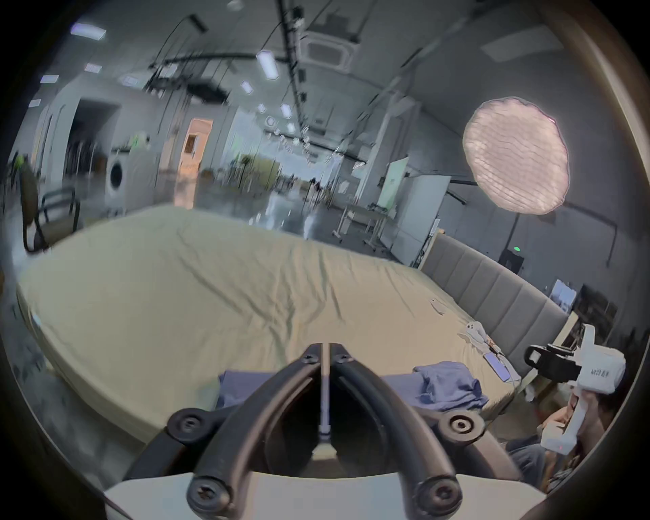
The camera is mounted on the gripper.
> How far from the camera would you say point <449, 229> is (meters)? No need to be exact.
8.3m
> Report the depth value at point <175, 224>. [meters] No need to be exact.
0.8m
> Between point <436, 143> and point <414, 257>, which is further from where the shot was taken?
Point <436, 143>
> depth from camera for point <321, 154>
[meters] No need to be exact.
6.8m
> Does the gap between the lens and point <442, 126> exceed 4m? Answer yes or no.
Yes
> How far into the scene is point <415, 143>, counting from the camera (meters)? No need to be exact.
6.1m
